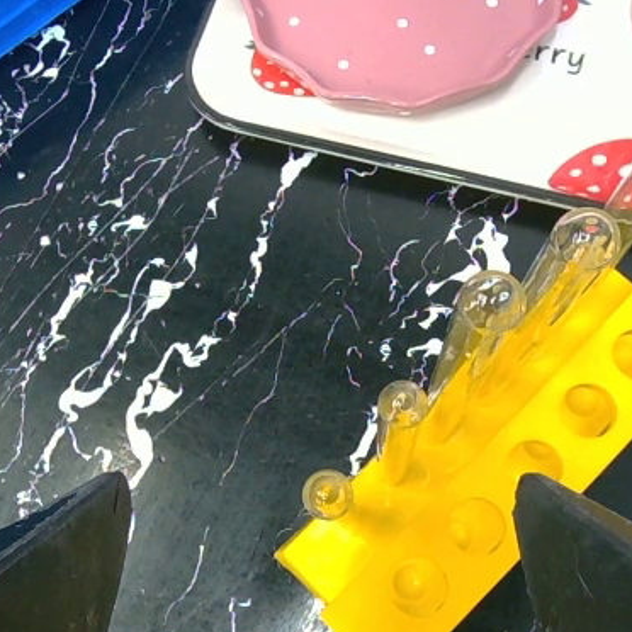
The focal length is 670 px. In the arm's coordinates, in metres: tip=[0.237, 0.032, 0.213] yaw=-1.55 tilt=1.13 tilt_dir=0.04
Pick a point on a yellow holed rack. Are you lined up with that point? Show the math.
Yellow holed rack: pixel (398, 568)
Where the gripper would land if it went straight down: (344, 538)
Offset right in the image ≈ 0.022 m
Offset up in the image ≈ -0.016 m
Image right, in the arm's axes = (cos(yaw), sin(yaw)) = (cos(-1.55), sin(-1.55)) = (0.021, -1.000)
Image up, in the arm's axes = (-sin(yaw), cos(yaw)) = (1.000, 0.021)
Move = offset right × image right + offset up × image up = 0.022 × (0.021, -1.000) + (-0.016) × (1.000, 0.021) = (-0.016, -0.022) m
Target = tip + move = (0.237, 0.032) + (-0.016, -0.022) = (0.221, 0.010) m
Length of the move = √((-0.016)² + (-0.022)²) = 0.027 m
Lined up (within 0.02 m)? 0.027 ≥ 0.02, so no
